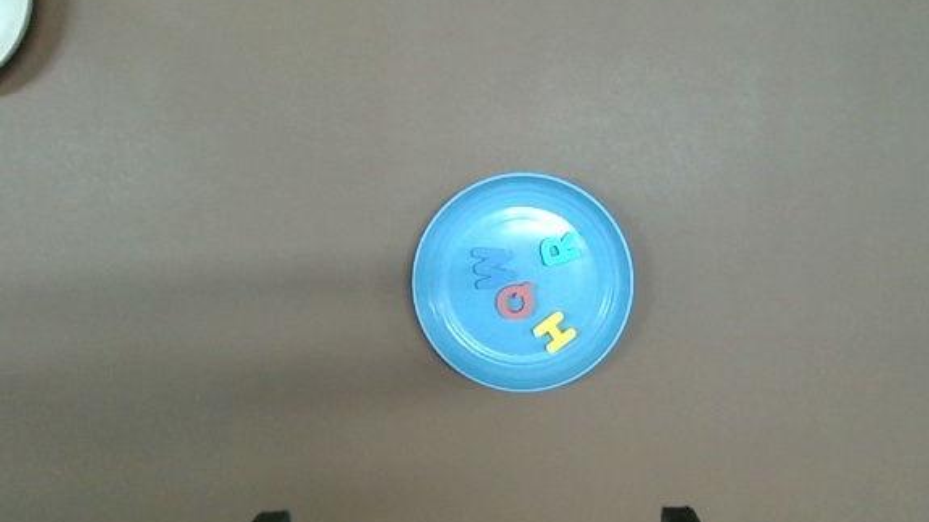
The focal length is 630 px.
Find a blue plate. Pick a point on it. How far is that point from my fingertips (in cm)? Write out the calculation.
Where the fingertips would meet: at (479, 517), depth ≈ 16.4 cm
Blue plate: at (445, 327), depth ≈ 57.2 cm
Ahead = object depth - fingertip depth = 57.2 - 16.4 = 40.8 cm
Right of the fingertips ≈ -5.8 cm
Down from the fingertips ≈ -2.6 cm
Straight-line distance = sqrt(ahead^2 + right^2 + down^2) = sqrt(40.8^2 + (-5.8)^2 + (-2.6)^2) = 41.3 cm
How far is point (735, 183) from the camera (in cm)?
57.0
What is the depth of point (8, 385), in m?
0.59
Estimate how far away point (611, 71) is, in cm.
55.5
